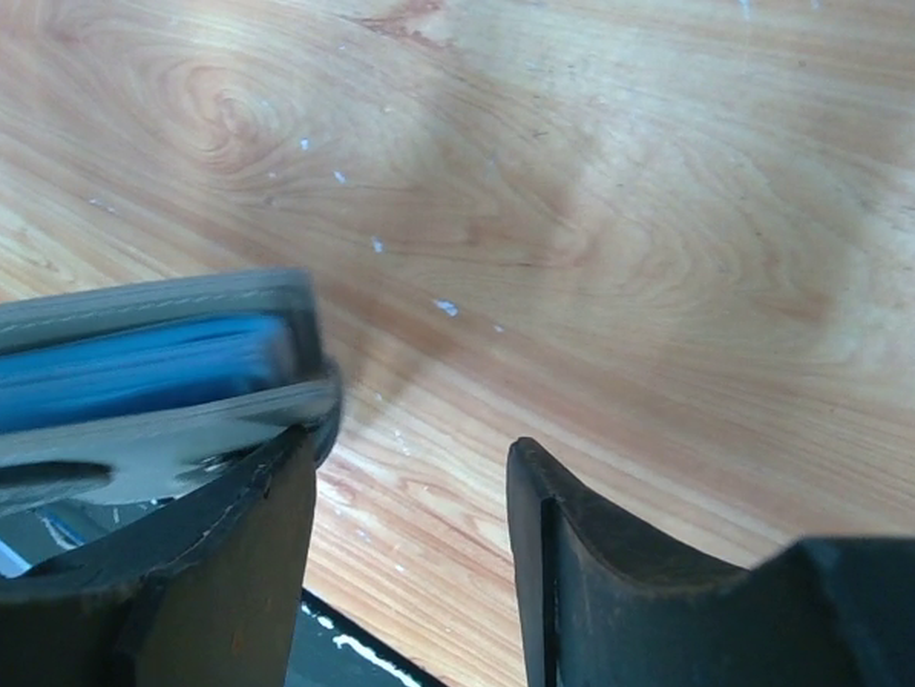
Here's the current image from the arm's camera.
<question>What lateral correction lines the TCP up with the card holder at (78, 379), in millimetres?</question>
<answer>left: 53</answer>
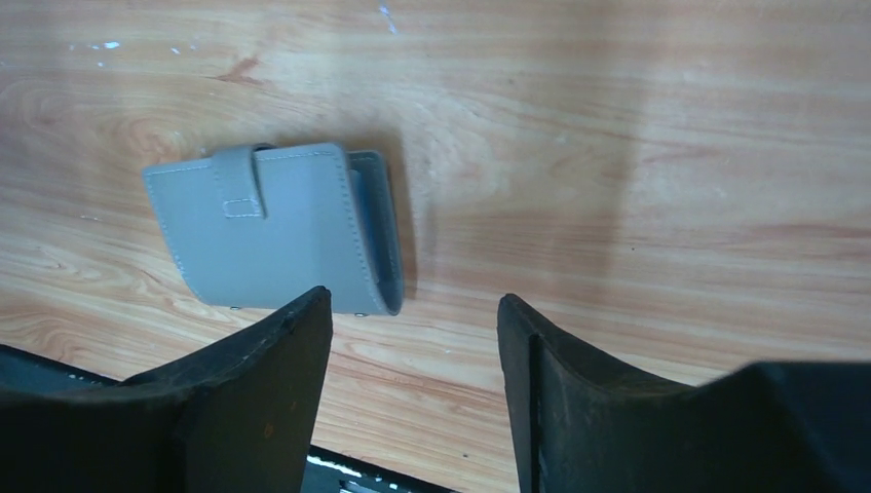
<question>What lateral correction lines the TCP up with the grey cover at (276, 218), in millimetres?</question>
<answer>left: 57</answer>
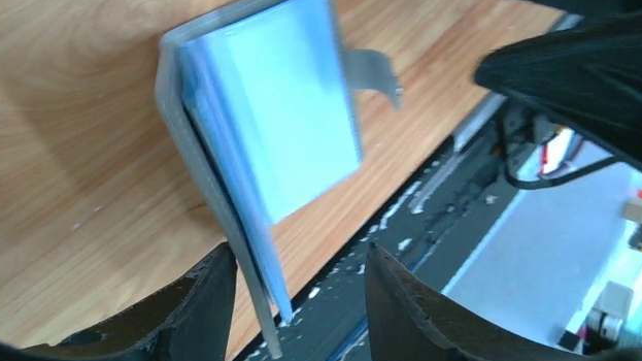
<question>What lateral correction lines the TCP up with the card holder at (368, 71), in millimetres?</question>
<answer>right: 34</answer>
